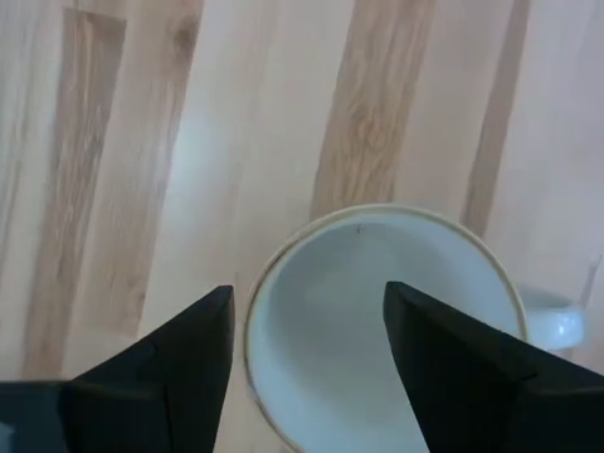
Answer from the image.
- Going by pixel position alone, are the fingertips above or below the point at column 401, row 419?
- above
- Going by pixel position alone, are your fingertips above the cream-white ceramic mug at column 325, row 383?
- yes
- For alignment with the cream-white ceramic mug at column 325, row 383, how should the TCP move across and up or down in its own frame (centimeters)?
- right by 2.5cm; down by 12.3cm
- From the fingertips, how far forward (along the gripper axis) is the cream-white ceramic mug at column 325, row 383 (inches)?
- approximately 4.4in
